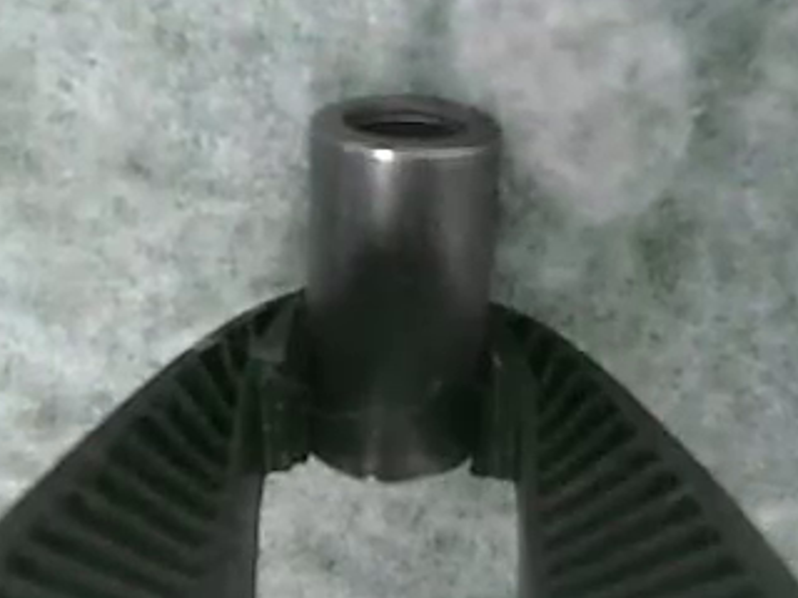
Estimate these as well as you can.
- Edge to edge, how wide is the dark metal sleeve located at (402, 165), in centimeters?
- My estimate is 1.8 centimeters.
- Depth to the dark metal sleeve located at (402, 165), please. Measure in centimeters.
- Somewhere near 10.7 centimeters.
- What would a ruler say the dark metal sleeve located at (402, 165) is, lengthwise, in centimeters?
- Roughly 4.0 centimeters.
